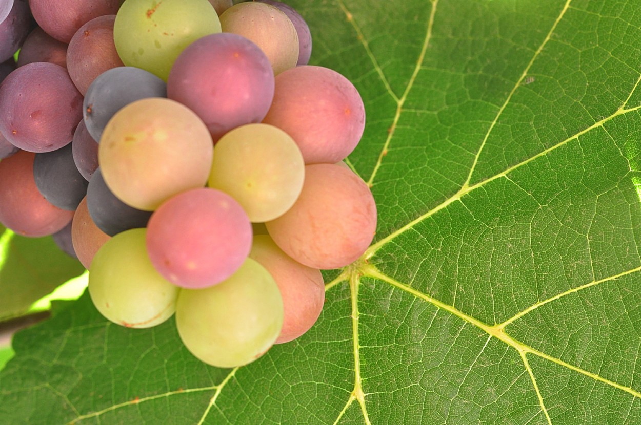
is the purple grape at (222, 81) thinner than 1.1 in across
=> Yes
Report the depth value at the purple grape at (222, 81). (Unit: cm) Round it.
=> I'd estimate 11 cm.
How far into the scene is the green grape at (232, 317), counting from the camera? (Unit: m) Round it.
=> About 0.11 m from the camera.
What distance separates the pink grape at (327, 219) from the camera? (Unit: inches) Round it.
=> 5 in, roughly.
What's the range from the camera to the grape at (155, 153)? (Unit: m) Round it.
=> About 0.10 m from the camera.
